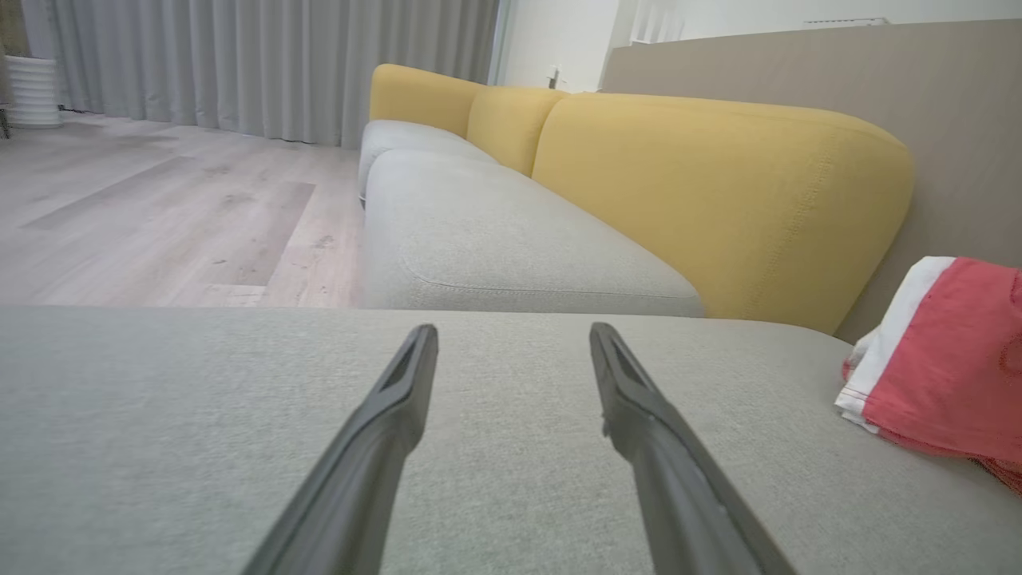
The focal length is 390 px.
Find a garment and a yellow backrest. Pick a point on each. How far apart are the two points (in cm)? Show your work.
Garment: at (942, 360), depth ~ 27.7 cm
Yellow backrest: at (718, 199), depth ~ 74.3 cm
Gap across the image ~ 25.6 cm
Depth gap = 74.3 - 27.7 = 46.6 cm
Straight-line distance = sqrt(gap across the image**2 + depth gap**2) = sqrt(25.6**2 + 46.6**2) = 53.2 cm
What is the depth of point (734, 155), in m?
0.717
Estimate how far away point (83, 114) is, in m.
2.431
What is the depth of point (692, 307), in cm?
69.7
